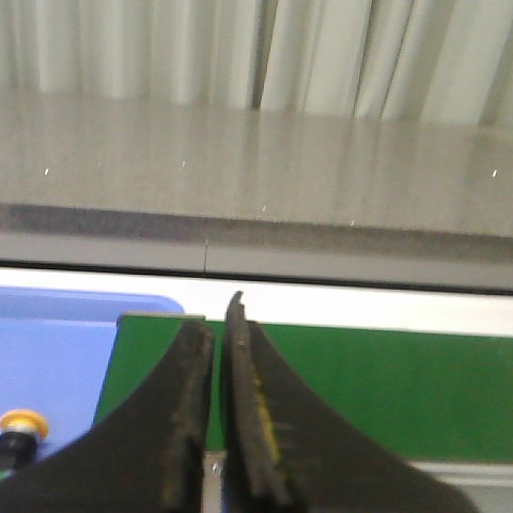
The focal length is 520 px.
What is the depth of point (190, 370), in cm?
9.3
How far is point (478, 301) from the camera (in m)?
0.671
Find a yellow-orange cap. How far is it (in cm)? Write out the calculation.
Pixel: (27, 419)
Edge pixels: (3, 416), (48, 427)
Apparent span = √((48 − 3)² + (427 − 416)²) = 46 px
Actual span ≈ 3.6 cm
Distance from the camera = focal length × actual span ÷ apparent span = 520 × 3.6 ÷ 46 = 40.7 cm
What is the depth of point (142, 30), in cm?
111.1
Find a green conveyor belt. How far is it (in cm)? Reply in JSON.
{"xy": [438, 398], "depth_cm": 41.3}
